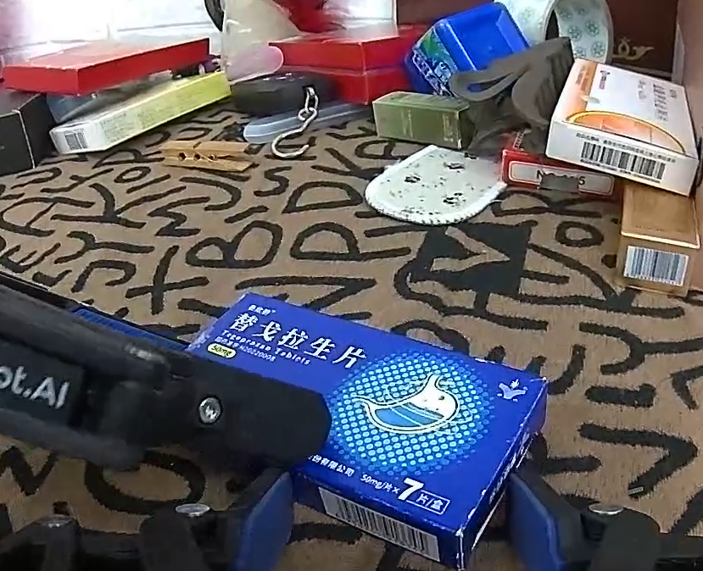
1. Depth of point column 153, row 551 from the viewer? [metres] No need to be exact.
0.08
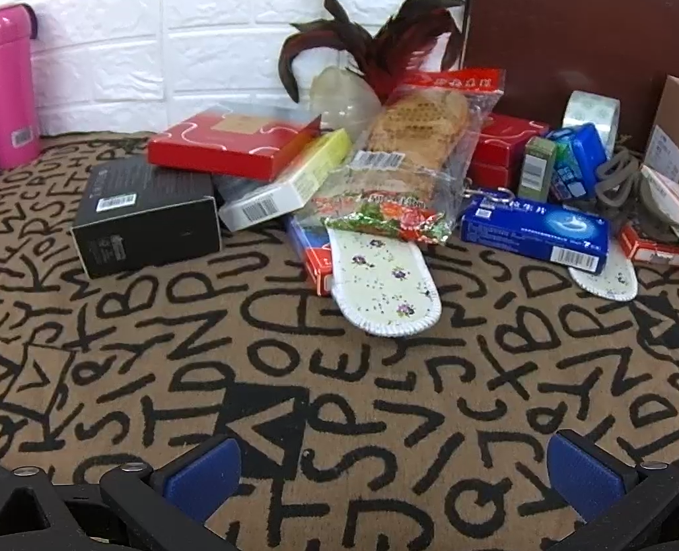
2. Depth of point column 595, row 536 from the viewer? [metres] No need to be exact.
0.06
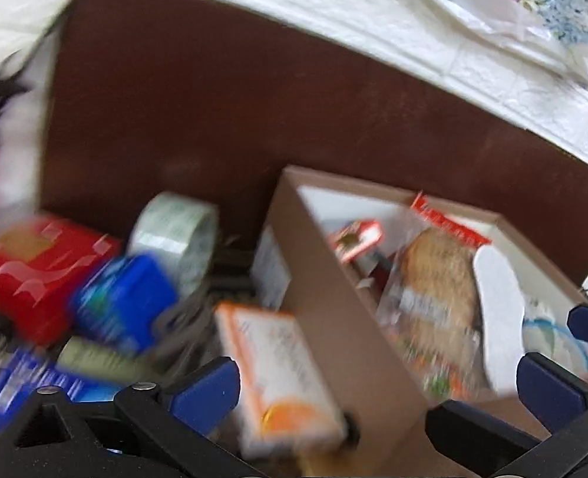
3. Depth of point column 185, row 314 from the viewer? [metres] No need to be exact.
0.29
